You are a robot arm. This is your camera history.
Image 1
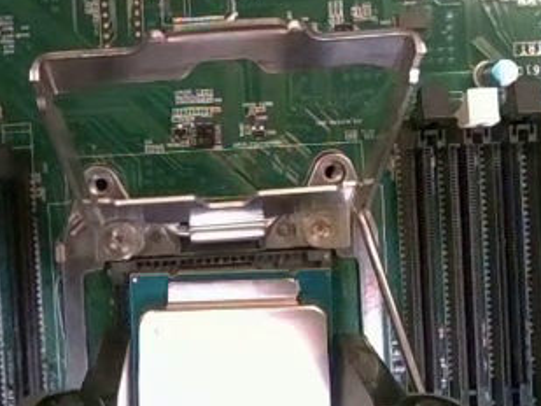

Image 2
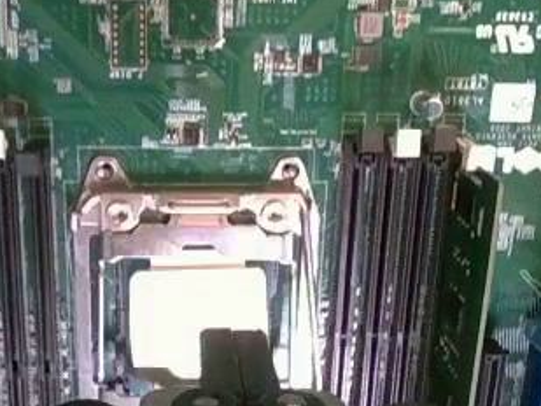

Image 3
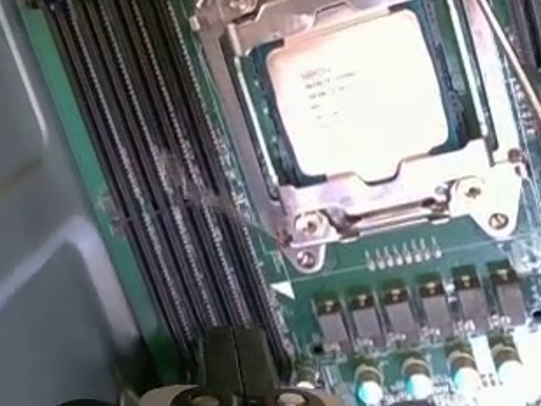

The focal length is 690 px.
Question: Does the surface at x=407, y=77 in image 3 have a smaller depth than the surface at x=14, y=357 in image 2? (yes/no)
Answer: yes

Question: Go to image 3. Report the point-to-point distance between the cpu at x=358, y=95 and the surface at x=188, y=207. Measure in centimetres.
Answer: 6.3 cm

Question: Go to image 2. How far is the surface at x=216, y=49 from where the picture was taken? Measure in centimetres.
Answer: 19.7 cm

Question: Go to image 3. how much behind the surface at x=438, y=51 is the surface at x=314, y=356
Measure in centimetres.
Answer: 4.5 cm

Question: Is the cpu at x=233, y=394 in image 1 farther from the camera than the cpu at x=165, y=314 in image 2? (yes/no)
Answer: no

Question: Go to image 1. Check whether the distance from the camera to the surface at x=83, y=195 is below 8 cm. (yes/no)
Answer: no

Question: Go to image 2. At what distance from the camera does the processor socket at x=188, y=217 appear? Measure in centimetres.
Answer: 20.7 cm

